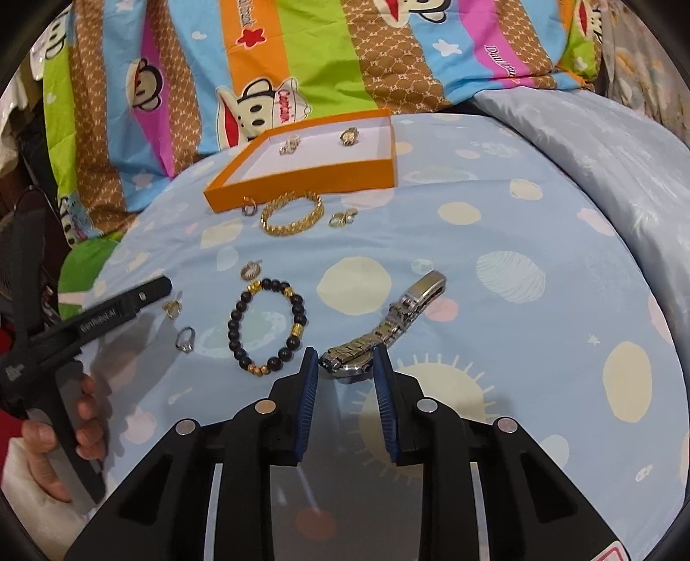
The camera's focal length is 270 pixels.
The real-world distance between the surface at x=346, y=471 and the surface at x=315, y=101 is approximately 60.1 centimeters.
The real-world distance between the surface at x=403, y=452 and the surface at x=365, y=227 is approximately 17.0 centimeters.
The real-world distance between the surface at x=255, y=311 and the surface at x=409, y=342 is approximately 10.3 centimeters.
